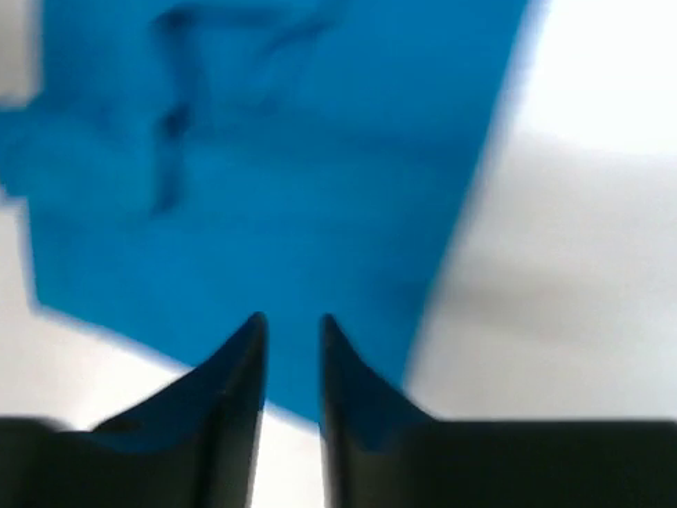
[request] Okay, the surface at x=626, y=28 versus the surface at x=500, y=310: which one's closer to the camera?
[reply] surface at x=626, y=28
[request] Which one is closer up, the surface at x=355, y=345 or the surface at x=53, y=324?
[reply] surface at x=355, y=345
[request] Looking at this photo, what's the depth of the surface at x=479, y=170 in cm? No need to be exact. Just the number.
[reply] 24
[request] From the surface at x=53, y=324, how far is the surface at x=410, y=25 in cm? No need to be exact. Just the number.
[reply] 29
[request] What's the 3D distance the surface at x=626, y=28 to the surface at x=500, y=310 in cm? No need to be exact. Just the number.
[reply] 13
[request] Determine whether the surface at x=410, y=25 is located at a distance greater than 50 centimeters from the camera. Write 1 for yes and 0 for no.
[reply] 0
[request] Checking: how far is the surface at x=177, y=49 from my camera right now in cm? No need to be exact. Just the number.
[reply] 26
[request] What is the true 3D distance from the surface at x=177, y=49 to the surface at x=355, y=345 in cm? No need to be exact. Just the number.
[reply] 17
